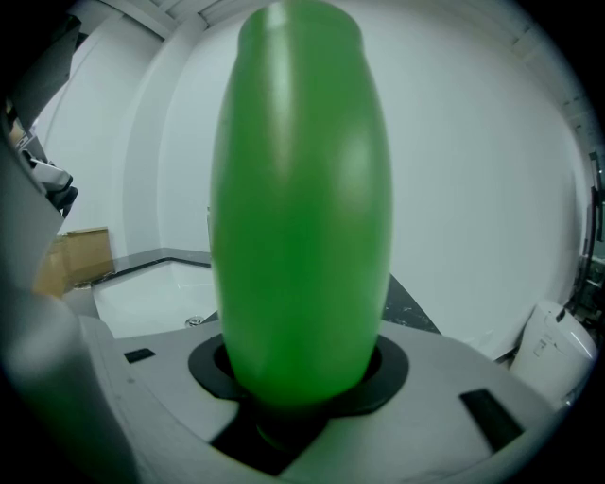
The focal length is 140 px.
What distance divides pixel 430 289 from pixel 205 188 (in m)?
0.900

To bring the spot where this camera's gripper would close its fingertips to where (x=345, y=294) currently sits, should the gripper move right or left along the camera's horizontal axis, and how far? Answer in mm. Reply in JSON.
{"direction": "right", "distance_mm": 21}

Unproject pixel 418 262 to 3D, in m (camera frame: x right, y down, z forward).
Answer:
(0.362, 0.068, 0.365)

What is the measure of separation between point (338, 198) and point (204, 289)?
49.6cm

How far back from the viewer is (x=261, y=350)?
0.045 m

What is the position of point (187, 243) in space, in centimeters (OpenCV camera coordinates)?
(-51.7, 1.5, 55.4)

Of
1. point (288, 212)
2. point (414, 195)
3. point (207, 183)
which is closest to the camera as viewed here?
point (288, 212)

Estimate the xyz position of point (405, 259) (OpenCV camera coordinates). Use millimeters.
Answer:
(315, 58, 374)

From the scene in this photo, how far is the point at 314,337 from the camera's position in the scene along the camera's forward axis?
0.043 metres

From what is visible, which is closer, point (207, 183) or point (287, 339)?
point (287, 339)

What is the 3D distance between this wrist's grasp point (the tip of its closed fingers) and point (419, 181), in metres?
0.476

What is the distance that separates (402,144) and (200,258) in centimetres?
74.6

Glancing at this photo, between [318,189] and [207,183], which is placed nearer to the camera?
[318,189]

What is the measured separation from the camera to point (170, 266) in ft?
1.390

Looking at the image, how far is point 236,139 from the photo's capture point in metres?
0.040

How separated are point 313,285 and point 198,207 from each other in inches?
25.53

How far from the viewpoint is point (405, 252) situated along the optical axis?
1.218ft

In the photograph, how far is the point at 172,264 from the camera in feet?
1.404

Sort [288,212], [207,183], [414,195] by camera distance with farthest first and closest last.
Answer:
[207,183]
[414,195]
[288,212]

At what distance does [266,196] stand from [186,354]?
7.5 cm

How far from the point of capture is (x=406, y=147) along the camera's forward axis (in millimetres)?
323

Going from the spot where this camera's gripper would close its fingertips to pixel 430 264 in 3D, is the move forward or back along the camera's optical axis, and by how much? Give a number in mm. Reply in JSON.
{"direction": "forward", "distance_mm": 250}

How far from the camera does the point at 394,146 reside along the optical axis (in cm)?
33.1

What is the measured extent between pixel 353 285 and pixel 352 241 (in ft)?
0.048

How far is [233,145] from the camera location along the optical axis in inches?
1.61

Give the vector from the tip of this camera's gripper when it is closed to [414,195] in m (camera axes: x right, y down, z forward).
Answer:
(0.338, -0.184, 0.235)
